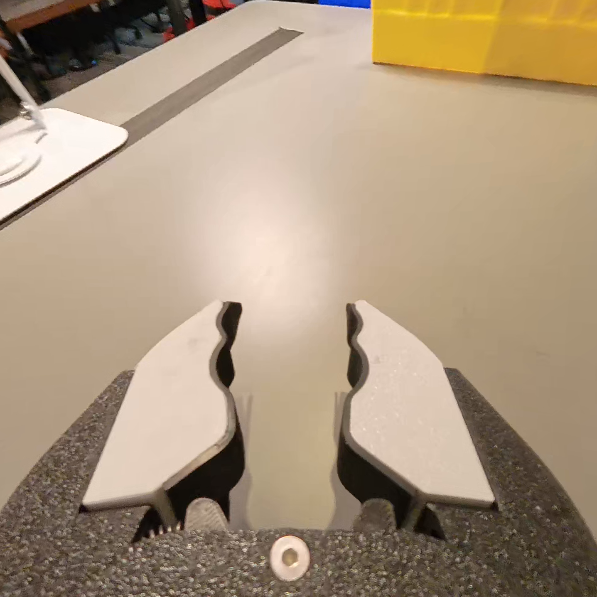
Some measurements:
The photo places the dark tape strip @ column 217, row 78 at a depth of 464 millimeters.
The photo places the yellow bin @ column 498, row 18 at a depth of 372 millimeters.
The photo places the bare grey table @ column 282, row 173 at a depth of 320 millimeters.
The photo places the point at column 489, row 333 at a depth of 199 millimeters.
